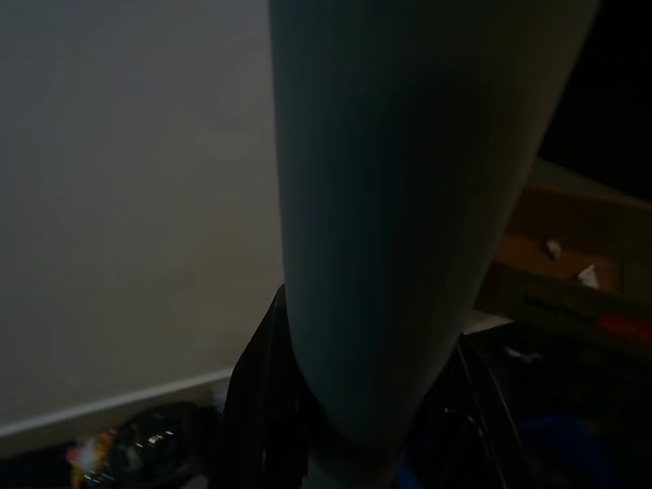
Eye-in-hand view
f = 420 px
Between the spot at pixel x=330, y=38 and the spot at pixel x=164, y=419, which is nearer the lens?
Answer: spot at pixel x=330, y=38
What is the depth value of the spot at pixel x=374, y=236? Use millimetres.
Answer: 52
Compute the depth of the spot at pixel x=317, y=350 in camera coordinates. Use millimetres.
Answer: 62
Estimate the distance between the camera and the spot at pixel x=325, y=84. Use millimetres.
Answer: 45
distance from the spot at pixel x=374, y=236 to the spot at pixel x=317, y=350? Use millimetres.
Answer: 21
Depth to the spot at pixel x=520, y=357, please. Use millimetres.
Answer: 810
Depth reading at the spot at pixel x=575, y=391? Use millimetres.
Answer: 791
